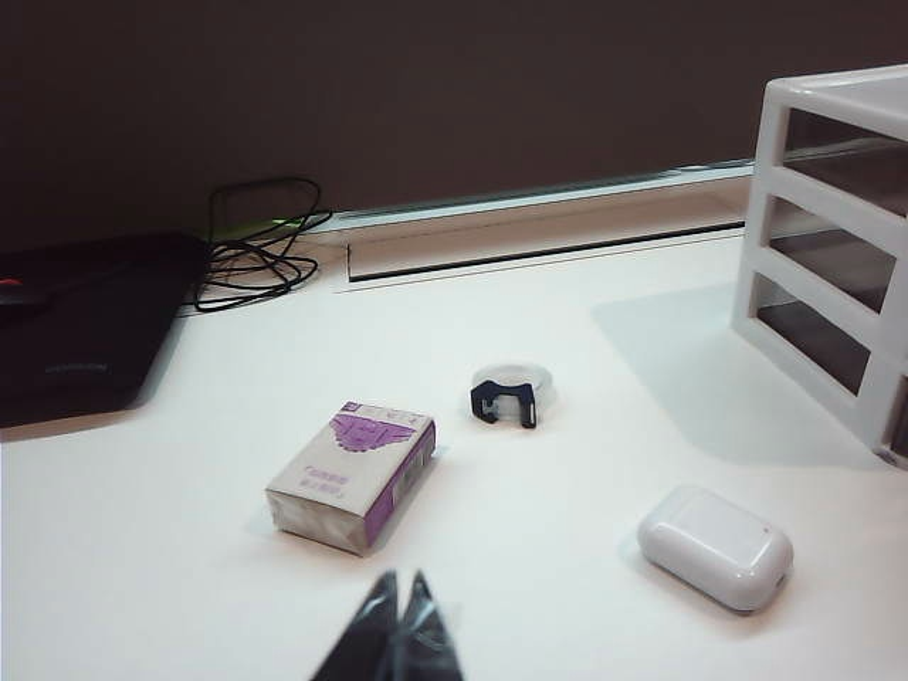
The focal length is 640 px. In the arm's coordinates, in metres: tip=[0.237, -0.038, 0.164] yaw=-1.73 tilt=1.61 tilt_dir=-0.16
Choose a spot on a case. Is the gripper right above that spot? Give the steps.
Case: pixel (715, 548)
Where the gripper would land: below the image
Gap right in the image ~ 0.094 m
Gap up in the image ~ 0.125 m
Image right, in the arm's axes = (cos(yaw), sin(yaw)) = (cos(-1.73), sin(-1.73)) = (-0.159, -0.987)
Image up, in the arm's axes = (-sin(yaw), cos(yaw)) = (0.987, -0.159)
Move = gap right * image right + gap up * image up = 0.094 * (-0.159, -0.987) + 0.125 * (0.987, -0.159) = (0.108, -0.113) m
Goal = tip + move = (0.237, -0.038) + (0.108, -0.113) = (0.345, -0.151) m
Distance to move = sqrt(0.108**2 + (-0.113)**2) = 0.156 m
Lined up (within 0.02 m)? 0.156 >= 0.02, so no
